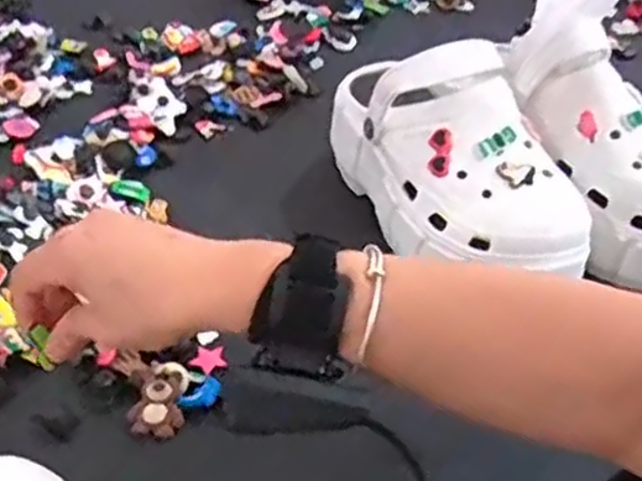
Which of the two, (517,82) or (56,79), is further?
(56,79)

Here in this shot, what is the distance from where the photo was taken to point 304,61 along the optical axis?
809 mm

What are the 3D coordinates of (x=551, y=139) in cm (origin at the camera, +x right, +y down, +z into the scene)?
(17.1, -7.4, 60.1)

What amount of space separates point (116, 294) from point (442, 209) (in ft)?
0.816

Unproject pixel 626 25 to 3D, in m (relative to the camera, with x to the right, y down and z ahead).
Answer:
(0.333, -0.232, 0.898)

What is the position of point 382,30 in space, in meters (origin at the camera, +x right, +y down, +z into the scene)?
(0.066, -0.219, 0.873)

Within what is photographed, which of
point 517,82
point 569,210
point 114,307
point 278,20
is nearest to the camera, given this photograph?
point 114,307

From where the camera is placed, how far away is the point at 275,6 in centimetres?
88.0

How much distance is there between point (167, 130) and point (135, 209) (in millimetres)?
108

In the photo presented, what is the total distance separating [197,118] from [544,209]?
0.328m

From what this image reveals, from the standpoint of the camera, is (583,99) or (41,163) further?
(41,163)

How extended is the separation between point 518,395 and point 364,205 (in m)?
0.285

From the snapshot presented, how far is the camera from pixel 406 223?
57.4 cm

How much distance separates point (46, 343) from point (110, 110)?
12.55 inches

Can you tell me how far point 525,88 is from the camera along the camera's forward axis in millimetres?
607

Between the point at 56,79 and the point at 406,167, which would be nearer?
the point at 406,167

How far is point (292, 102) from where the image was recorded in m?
0.750

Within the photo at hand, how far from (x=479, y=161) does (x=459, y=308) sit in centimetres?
20.9

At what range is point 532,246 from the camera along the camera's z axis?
21.01 inches

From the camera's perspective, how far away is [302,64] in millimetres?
804

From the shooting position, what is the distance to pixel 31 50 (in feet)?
2.566

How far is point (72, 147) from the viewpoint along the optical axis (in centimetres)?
66.5

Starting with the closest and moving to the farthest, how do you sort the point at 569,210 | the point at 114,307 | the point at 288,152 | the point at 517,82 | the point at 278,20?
the point at 114,307 < the point at 569,210 < the point at 517,82 < the point at 288,152 < the point at 278,20
